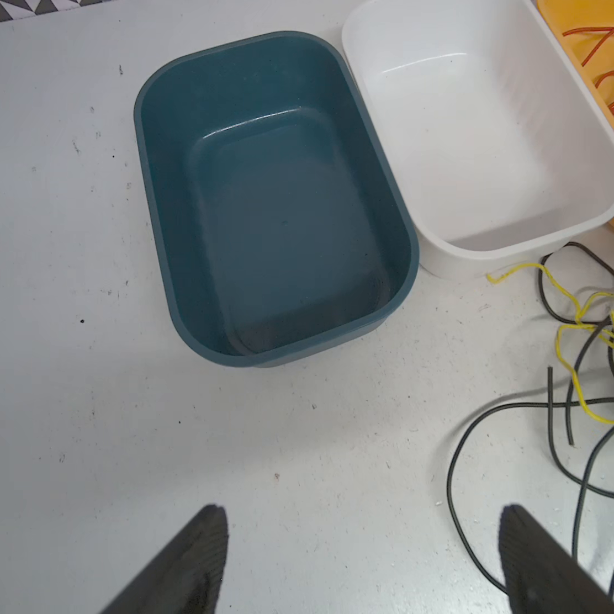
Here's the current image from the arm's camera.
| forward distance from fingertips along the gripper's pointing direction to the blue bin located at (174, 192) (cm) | 24.8 |
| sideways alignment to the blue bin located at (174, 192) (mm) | left by 140 |
